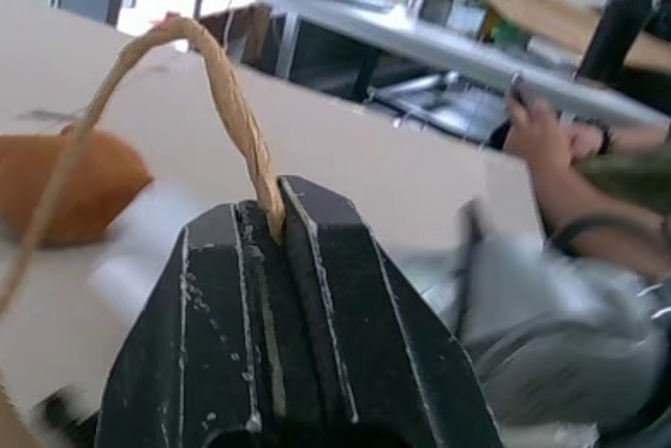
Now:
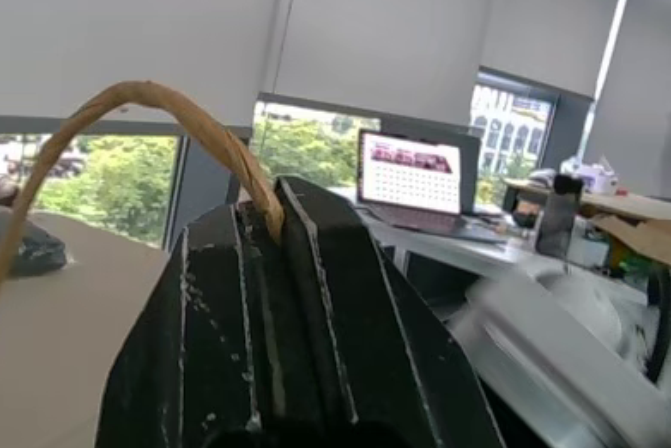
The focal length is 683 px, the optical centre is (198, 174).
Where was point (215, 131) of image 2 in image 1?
moved
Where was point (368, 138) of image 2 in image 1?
out of view
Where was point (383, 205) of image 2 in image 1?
out of view
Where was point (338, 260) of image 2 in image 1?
on the gripper
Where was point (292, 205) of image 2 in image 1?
on the gripper
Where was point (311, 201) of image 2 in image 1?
on the gripper
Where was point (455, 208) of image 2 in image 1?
out of view
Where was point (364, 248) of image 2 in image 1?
on the gripper
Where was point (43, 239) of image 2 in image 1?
out of view
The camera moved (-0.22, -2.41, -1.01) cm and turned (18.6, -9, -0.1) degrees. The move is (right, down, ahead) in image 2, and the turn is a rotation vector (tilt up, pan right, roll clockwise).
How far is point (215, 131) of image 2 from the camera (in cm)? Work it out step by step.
Match in image 1: it moved, so can't triangulate
Depth ~ 8.9 cm
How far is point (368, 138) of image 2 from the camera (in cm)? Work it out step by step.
Match in image 1: out of view, so can't triangulate
Depth ~ 146.7 cm
